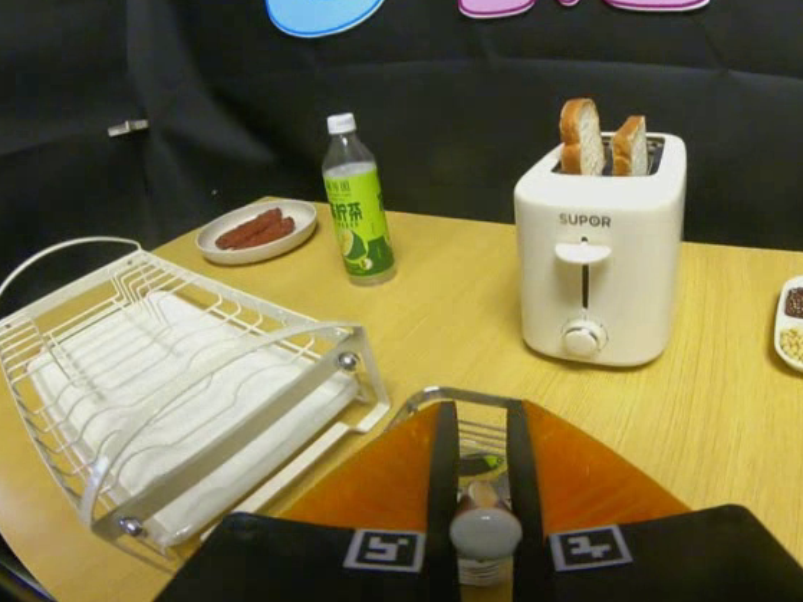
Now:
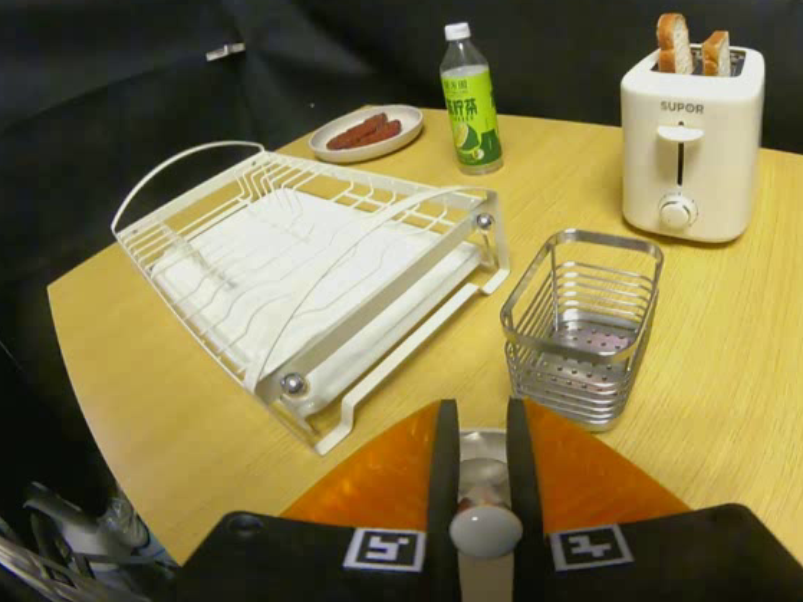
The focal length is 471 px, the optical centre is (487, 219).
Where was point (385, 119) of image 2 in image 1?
[279, 216]
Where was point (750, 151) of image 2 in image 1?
[668, 261]
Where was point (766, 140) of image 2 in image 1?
[688, 237]
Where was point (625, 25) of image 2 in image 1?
[533, 110]
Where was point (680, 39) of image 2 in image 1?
[588, 129]
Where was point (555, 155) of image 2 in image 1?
[453, 264]
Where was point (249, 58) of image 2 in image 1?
[151, 135]
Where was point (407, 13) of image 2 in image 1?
[307, 96]
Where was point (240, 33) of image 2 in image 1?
[144, 108]
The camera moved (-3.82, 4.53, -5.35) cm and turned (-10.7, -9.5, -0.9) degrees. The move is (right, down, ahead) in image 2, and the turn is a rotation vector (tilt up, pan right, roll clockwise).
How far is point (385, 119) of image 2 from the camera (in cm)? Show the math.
Same point in image 1: (279, 216)
Lens distortion: too large to triangulate
Depth ≈ 78.4 cm
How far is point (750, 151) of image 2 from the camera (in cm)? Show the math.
Same point in image 1: (668, 261)
Lens distortion: too large to triangulate
Depth ≈ 33.5 cm
